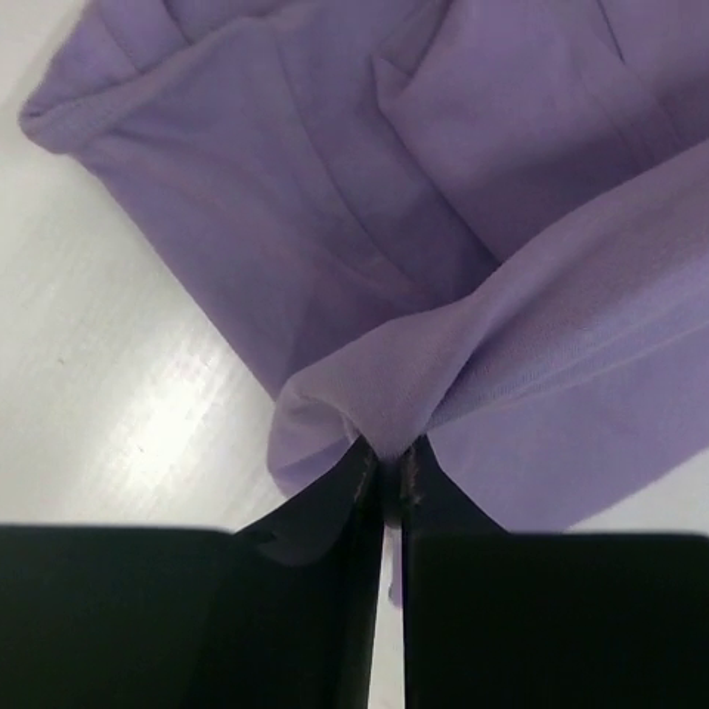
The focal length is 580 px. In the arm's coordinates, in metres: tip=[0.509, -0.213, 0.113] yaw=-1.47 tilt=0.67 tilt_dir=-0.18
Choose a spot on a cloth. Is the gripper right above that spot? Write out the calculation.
Cloth: at (536, 296)
Going straight down, the gripper lands at: (355, 346)
Error right in the picture ≈ 0.036 m
Error up in the picture ≈ 0.032 m
Picture right, in the arm's axes = (cos(yaw), sin(yaw)) = (cos(-1.47), sin(-1.47)) = (0.101, -0.995)
Picture up, in the arm's axes = (-sin(yaw), cos(yaw)) = (0.995, 0.101)
Move = error right × picture right + error up × picture up = 0.036 × (0.101, -0.995) + 0.032 × (0.995, 0.101) = (0.035, -0.033) m
New position = tip + move = (0.509, -0.213) + (0.035, -0.033) = (0.544, -0.246) m
Length of the move = √(0.035² + (-0.033)²) = 0.048 m
Lined up (within 0.02 m)? 0.048 ≥ 0.02, so no
